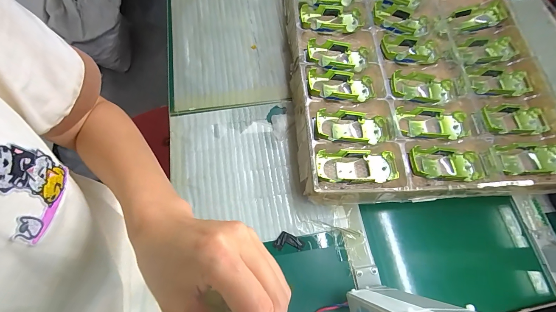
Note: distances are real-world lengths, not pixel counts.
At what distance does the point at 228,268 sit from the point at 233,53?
1.849 feet

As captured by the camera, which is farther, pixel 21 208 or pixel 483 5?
pixel 483 5

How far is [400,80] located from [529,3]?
21.33 inches

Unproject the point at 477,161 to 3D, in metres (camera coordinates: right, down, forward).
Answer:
(0.353, 0.010, 0.466)

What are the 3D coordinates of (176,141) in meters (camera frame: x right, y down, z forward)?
(-0.204, -0.028, 0.529)

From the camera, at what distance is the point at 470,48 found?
0.554m

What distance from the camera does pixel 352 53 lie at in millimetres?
545

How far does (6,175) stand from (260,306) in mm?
165

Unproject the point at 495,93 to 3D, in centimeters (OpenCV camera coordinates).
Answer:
(41.0, -11.7, 49.7)

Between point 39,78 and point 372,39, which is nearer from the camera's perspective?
point 39,78

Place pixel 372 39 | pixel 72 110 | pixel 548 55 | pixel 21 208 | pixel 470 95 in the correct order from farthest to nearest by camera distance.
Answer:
pixel 548 55 → pixel 372 39 → pixel 470 95 → pixel 72 110 → pixel 21 208

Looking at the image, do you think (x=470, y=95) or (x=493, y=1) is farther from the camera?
(x=493, y=1)

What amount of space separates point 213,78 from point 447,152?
483mm

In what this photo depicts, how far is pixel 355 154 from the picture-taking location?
450mm

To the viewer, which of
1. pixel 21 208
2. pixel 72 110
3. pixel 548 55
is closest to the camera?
pixel 21 208

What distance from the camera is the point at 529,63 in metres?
0.511

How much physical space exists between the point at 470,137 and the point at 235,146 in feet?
1.377

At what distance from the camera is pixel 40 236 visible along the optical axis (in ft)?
0.567

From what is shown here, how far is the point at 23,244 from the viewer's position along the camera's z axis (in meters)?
0.163

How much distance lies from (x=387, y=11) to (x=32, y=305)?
69.4 centimetres

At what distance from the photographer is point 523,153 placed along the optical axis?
473 millimetres

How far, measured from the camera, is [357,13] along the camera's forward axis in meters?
0.565

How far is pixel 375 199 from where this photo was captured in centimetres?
42.4
